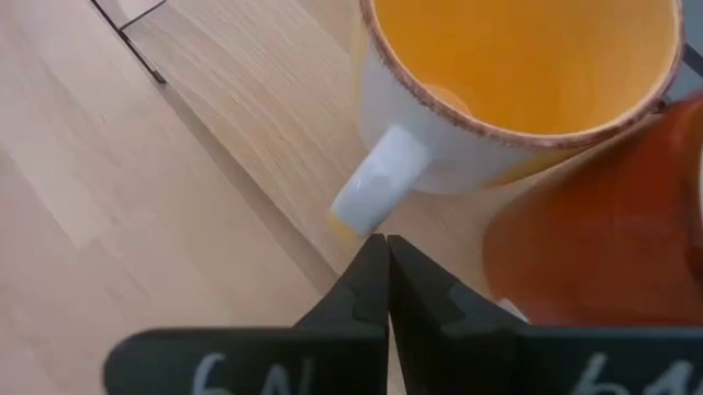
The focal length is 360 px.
Which word wrongly describes where the orange mug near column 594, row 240 is relative to the handle, right or left?
Answer:
left
Leave the rightmost of the two items and take the other. Which one gets taken, the orange mug or the handle?
Answer:
the handle
